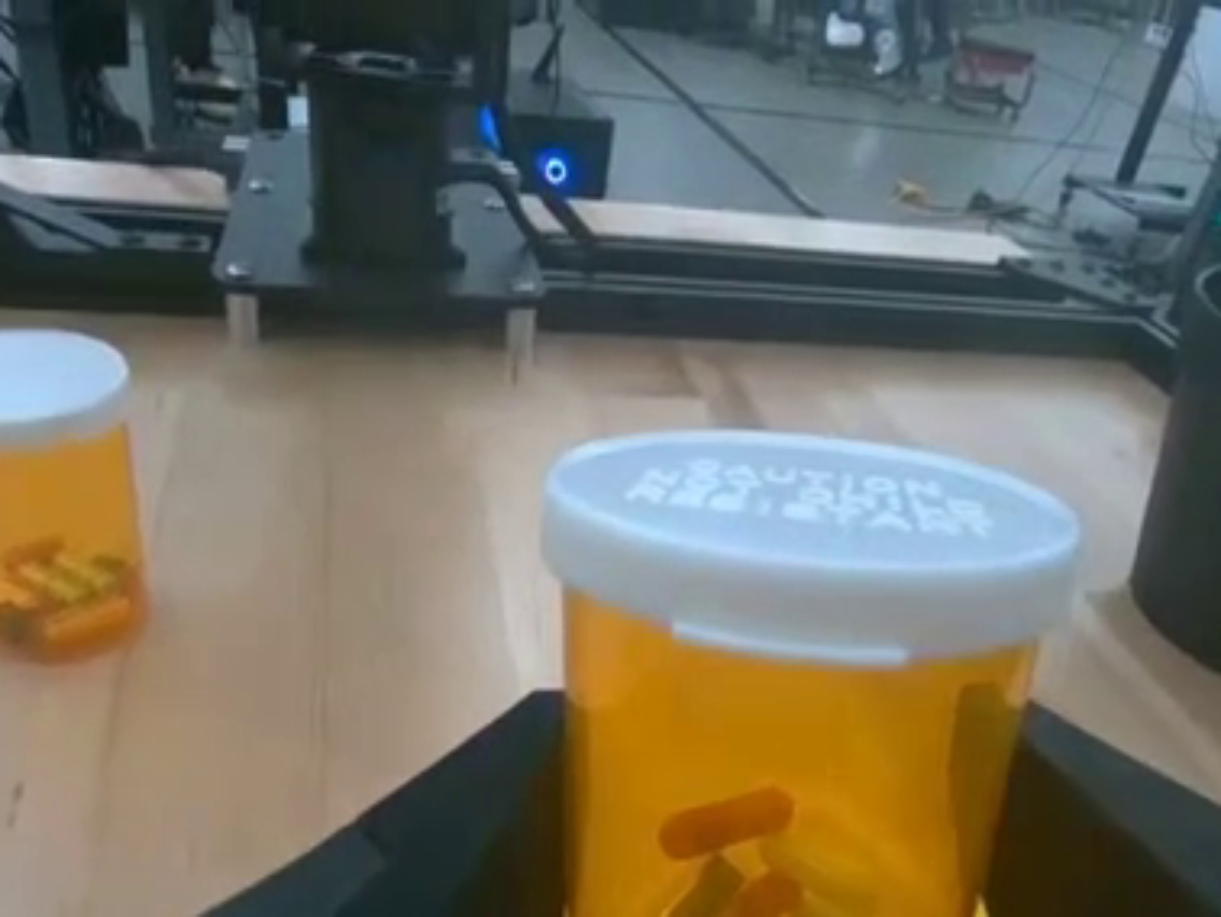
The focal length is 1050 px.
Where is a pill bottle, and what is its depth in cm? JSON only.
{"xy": [818, 582], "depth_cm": 7.7}
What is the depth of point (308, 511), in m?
0.32
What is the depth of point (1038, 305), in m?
0.53
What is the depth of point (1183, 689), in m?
0.31
